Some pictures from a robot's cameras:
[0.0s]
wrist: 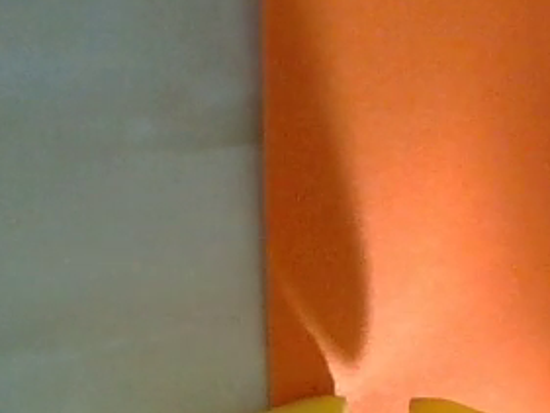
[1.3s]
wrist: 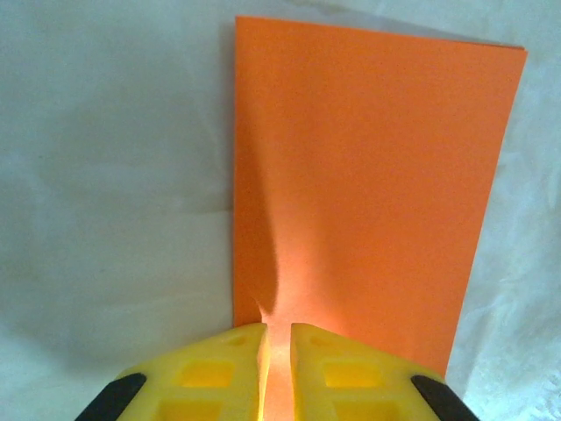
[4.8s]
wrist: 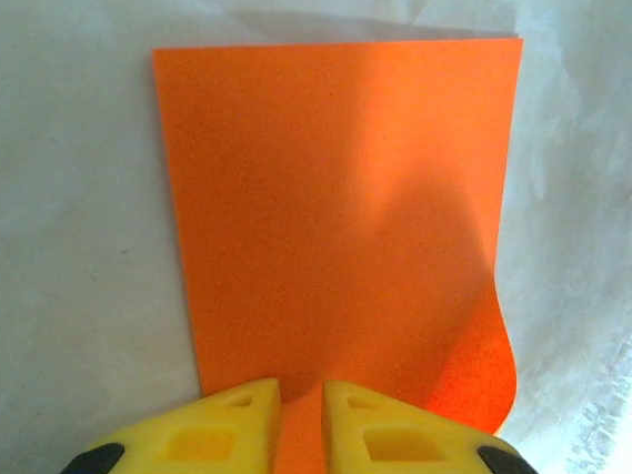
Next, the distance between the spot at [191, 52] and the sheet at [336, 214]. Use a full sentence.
Measured point to point, the spot at [191, 52] and the sheet at [336, 214] are 4.1 cm apart.
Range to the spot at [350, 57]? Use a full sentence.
Seen from the camera, the spot at [350, 57] lies at a depth of 8.2 cm.
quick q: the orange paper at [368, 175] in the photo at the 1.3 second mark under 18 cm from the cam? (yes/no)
yes
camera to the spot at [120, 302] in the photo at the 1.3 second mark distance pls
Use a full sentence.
The spot at [120, 302] in the photo at the 1.3 second mark lies at roughly 7.1 cm from the camera.
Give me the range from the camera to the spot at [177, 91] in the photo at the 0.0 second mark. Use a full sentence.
From the lens, the spot at [177, 91] in the photo at the 0.0 second mark is about 7.2 cm away.
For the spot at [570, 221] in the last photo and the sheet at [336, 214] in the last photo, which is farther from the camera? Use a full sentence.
Out of the spot at [570, 221] in the last photo and the sheet at [336, 214] in the last photo, the one further from the camera is the spot at [570, 221] in the last photo.
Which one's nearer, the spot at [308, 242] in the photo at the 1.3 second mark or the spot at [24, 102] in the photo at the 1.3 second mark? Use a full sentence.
In the comparison between the spot at [308, 242] in the photo at the 1.3 second mark and the spot at [24, 102] in the photo at the 1.3 second mark, the closer to the camera is the spot at [24, 102] in the photo at the 1.3 second mark.
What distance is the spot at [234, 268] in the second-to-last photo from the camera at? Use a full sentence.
As far as I can tell, the spot at [234, 268] in the second-to-last photo is 8.2 cm from the camera.
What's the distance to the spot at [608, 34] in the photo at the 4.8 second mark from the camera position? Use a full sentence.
The spot at [608, 34] in the photo at the 4.8 second mark sits 14.6 cm from the camera.
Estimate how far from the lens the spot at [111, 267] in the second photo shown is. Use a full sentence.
The depth at the spot at [111, 267] in the second photo shown is 6.8 cm.
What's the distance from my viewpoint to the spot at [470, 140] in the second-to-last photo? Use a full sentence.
The spot at [470, 140] in the second-to-last photo sits 10.8 cm from the camera.
